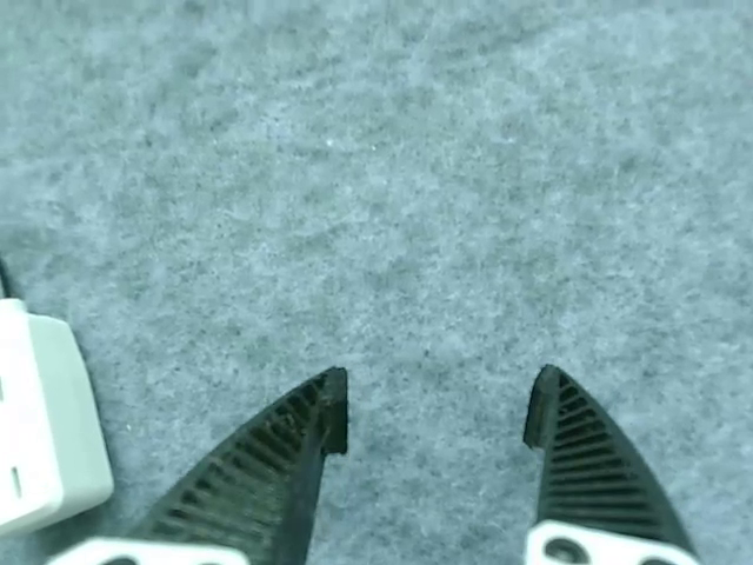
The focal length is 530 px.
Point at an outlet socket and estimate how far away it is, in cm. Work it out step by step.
Pixel: (35, 413)
Opposite edges: (57, 319), (57, 520)
Span in the image = 520 − 319 = 201 px
Actual span ≈ 4.9 cm
Distance from the camera = focal length × actual span / span in the image = 530 × 4.9 / 201 = 12.9 cm
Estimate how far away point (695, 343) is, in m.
0.131
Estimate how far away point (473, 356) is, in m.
0.134
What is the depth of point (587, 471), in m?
0.091
